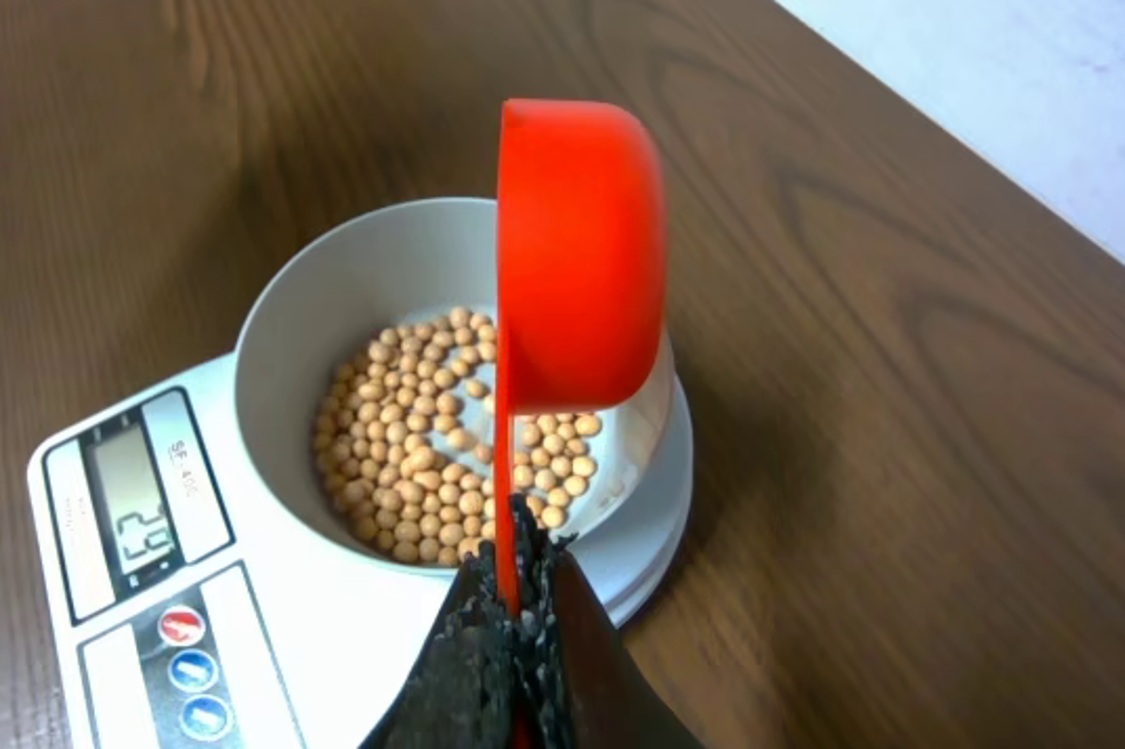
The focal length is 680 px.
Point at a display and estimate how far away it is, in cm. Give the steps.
Pixel: (135, 508)
Opposite edges: (106, 506), (159, 493)
Apparent span = √((159 − 106)² + (506 − 493)²) = 55 px
Actual span ≈ 1.9 cm
Distance from the camera = focal length × actual span ÷ apparent span = 680 × 1.9 ÷ 55 = 23.5 cm
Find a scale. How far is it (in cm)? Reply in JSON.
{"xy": [238, 636], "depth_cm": 20.6}
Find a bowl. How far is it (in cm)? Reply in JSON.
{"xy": [401, 265], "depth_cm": 22.5}
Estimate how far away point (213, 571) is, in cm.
21.6
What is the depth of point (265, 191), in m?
0.335
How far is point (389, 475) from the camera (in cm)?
20.3
